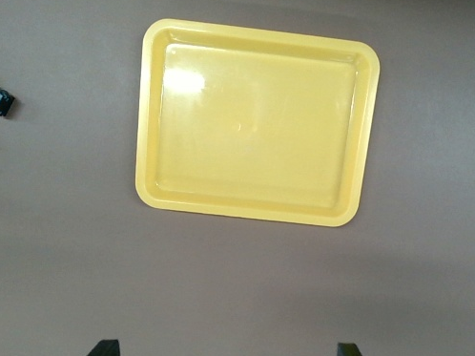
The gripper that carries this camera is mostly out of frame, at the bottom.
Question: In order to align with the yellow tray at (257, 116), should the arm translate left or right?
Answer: Right.

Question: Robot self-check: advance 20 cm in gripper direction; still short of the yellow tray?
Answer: Yep.

